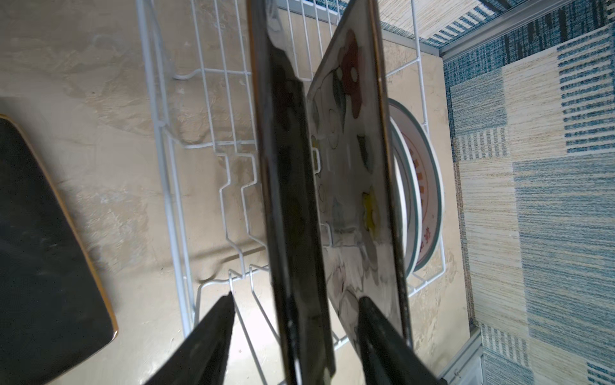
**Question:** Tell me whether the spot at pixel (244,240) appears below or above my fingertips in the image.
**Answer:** above

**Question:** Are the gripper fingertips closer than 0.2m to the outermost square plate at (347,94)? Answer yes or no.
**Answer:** yes

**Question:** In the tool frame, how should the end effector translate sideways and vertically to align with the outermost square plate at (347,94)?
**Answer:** right by 0.028m; up by 0.077m

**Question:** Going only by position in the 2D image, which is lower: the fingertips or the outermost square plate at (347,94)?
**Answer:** the fingertips

